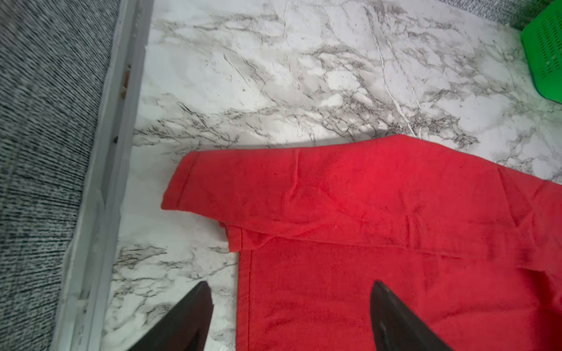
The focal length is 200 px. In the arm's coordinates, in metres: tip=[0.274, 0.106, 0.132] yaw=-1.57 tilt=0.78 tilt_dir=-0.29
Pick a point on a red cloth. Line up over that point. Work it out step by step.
Red cloth: at (397, 210)
Going straight down, the gripper lands at: (255, 261)
Offset right in the picture ≈ 0.186 m
Offset up in the picture ≈ 0.056 m
Picture right, in the arm's axes = (cos(yaw), sin(yaw)) = (cos(-1.57), sin(-1.57)) = (0.001, -1.000)
Picture up, in the arm's axes = (-sin(yaw), cos(yaw)) = (1.000, 0.001)
Move = offset right × picture right + offset up × picture up = 0.186 × (0.001, -1.000) + 0.056 × (1.000, 0.001) = (0.056, -0.186) m
Target = tip + move = (0.274, 0.106) + (0.056, -0.186) = (0.330, -0.080) m
Distance to move = √(0.056² + (-0.186)²) = 0.194 m
Lined up already (within 0.02 m)? 0.194 ≥ 0.02, so no
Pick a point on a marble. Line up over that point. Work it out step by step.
Marble: at (262, 73)
Going straight down, the gripper lands at: (255, 261)
Offset right in the picture ≈ 0.000 m
Offset up in the picture ≈ 0.226 m
Picture right, in the arm's axes = (cos(yaw), sin(yaw)) = (cos(-1.57), sin(-1.57)) = (0.001, -1.000)
Picture up, in the arm's axes = (-sin(yaw), cos(yaw)) = (1.000, 0.001)
Move = offset right × picture right + offset up × picture up = 0.000 × (0.001, -1.000) + 0.226 × (1.000, 0.001) = (0.226, 0.000) m
Target = tip + move = (0.274, 0.106) + (0.226, 0.000) = (0.500, 0.106) m
Distance to move = √(0.226² + 0.000²) = 0.226 m
Lined up already (within 0.02 m)? 0.226 ≥ 0.02, so no
